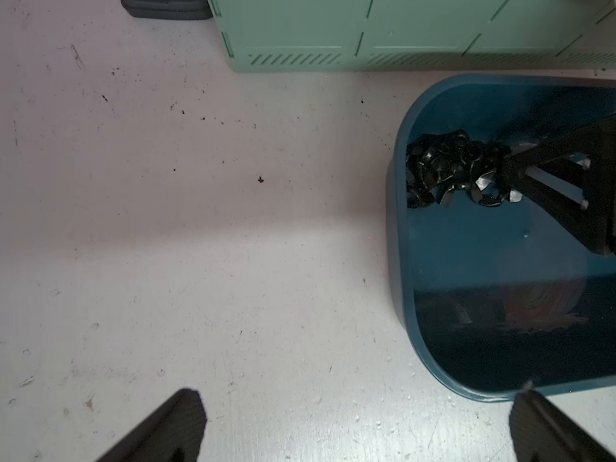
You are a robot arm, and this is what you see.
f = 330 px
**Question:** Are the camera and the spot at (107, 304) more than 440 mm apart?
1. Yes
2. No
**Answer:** 2

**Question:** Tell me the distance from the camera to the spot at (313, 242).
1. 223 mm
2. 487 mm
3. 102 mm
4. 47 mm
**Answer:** 1

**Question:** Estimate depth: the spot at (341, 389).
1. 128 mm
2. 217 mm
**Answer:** 2

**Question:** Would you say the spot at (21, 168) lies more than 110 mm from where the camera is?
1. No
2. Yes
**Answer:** 2

